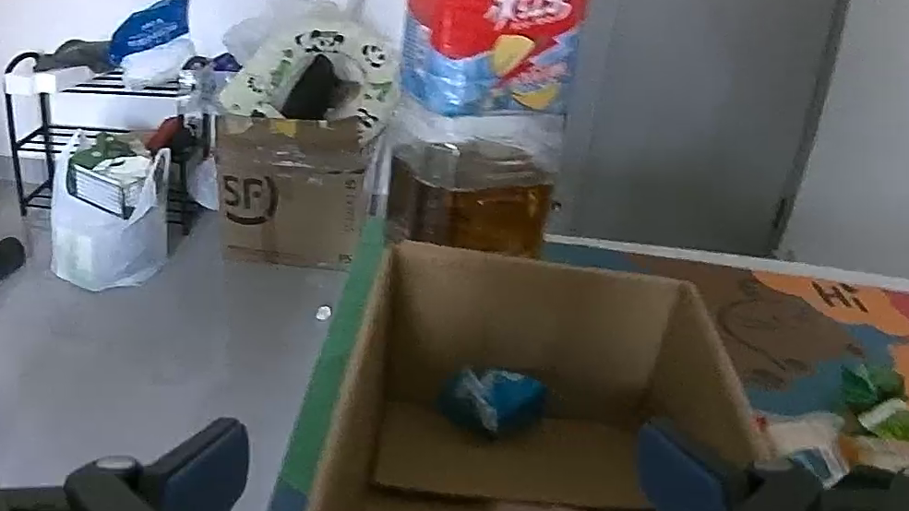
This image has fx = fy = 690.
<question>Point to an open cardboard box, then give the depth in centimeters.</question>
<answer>(718, 377), 27.5 cm</answer>
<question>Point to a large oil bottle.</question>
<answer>(489, 82)</answer>
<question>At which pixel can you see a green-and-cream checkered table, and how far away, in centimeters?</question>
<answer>I can't see the green-and-cream checkered table here.</answer>
